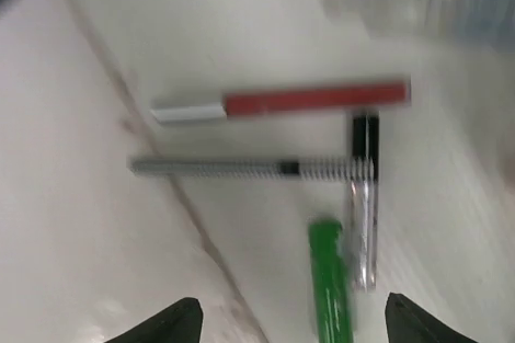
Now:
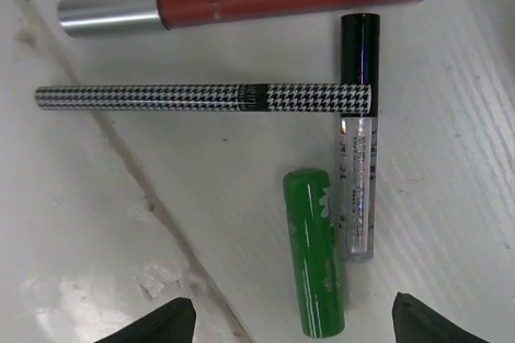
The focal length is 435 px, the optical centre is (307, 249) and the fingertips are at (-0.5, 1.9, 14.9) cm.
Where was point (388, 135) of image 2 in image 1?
[387, 198]
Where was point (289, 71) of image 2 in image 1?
[315, 151]
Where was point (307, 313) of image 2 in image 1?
[323, 331]
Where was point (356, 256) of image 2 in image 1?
[363, 287]
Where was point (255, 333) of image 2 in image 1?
out of view
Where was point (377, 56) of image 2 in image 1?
[378, 140]
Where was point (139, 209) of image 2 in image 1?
[196, 249]
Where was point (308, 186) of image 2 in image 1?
[327, 230]
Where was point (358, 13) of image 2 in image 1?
[364, 111]
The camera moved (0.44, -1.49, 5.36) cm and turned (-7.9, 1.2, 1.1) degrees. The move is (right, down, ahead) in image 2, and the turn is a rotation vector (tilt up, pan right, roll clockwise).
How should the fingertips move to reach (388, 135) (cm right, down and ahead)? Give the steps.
Same point in image 1: (387, 198)
Lens distortion: small, but there's too little parallax to triangulate reliably
Estimated depth ≈ 16.5 cm
Right of the camera = (x - centre x) × depth / focal length = (388 - 307) × 16.5 / 435 = 3.1 cm
Down from the camera = (y - centre y) × depth / focal length = (135 - 249) × 16.5 / 435 = -4.3 cm
From the fingertips = (right, down, depth) - fingertips = (3.1, -4.3, 16.5) - (-0.5, 1.9, 14.9) = (3.6, -6.2, 1.6) cm
Is that point where the fingertips would close? no
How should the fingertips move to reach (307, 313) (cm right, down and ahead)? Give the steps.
Same point in image 1: (323, 331)
Lens distortion: small
With the camera's turn undone = (323, 331) rotated by (7.9, -1.2, -1.1) degrees = (315, 270)
Shift in y = 270 - 313 = -43 px
Pixels from centre = 270 - 249 = 21 px
Depth = (focal length × move down - pixels from centre × move ahead) / shift = (435 × (-1.49) - 21 × 5.36) / (-43) = (-648.15 - 112.56) / (-43) = -760.71 / (-43) = 17.7 cm
Right of the camera = (x - centre x) × depth / focal length = (307 - 307) × 17.7 / 435 = 0.0 cm
Down from the camera = (y - centre y) × depth / focal length = (313 - 249) × 17.7 / 435 = 2.6 cm
From the fingertips = (right, down, depth) - fingertips = (0.0, 2.6, 17.7) - (-0.5, 1.9, 14.9) = (0.5, 0.7, 2.8) cm
Is that point where the fingertips would close? no
